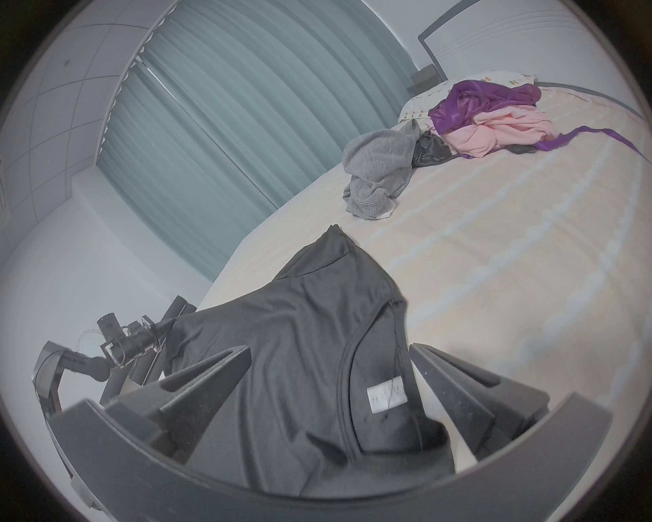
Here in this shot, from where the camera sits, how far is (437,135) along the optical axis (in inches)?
11.59

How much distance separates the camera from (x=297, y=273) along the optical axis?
332mm

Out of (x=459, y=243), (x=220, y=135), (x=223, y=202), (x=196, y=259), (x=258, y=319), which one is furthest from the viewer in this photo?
(x=196, y=259)

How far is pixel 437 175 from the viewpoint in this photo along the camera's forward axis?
0.276 m

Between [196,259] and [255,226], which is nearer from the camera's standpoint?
[255,226]

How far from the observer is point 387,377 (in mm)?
129

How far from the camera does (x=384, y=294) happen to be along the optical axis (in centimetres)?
18.3

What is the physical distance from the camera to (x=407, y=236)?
22.8 cm

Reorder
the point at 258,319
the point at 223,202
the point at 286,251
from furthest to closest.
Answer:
1. the point at 223,202
2. the point at 286,251
3. the point at 258,319

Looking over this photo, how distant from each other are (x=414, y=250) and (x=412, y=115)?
0.978 m

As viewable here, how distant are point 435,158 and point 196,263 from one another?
2727mm

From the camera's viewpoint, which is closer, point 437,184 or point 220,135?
point 437,184

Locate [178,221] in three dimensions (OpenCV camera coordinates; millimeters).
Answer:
(-1768, -484, 1700)

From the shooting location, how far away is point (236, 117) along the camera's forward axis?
1.098 metres

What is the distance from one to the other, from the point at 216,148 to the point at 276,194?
0.707 meters

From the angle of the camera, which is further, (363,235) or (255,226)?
(255,226)

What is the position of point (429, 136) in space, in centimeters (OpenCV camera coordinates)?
(23.5, -28.3, 31.1)

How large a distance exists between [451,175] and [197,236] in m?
2.376

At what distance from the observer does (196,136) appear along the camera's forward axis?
115.3cm

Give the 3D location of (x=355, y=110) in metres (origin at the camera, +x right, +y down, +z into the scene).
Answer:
(0.231, -1.152, 1.081)

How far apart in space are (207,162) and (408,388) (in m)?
1.962

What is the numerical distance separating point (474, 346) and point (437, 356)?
6.9 centimetres

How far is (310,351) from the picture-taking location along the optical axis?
0.652ft
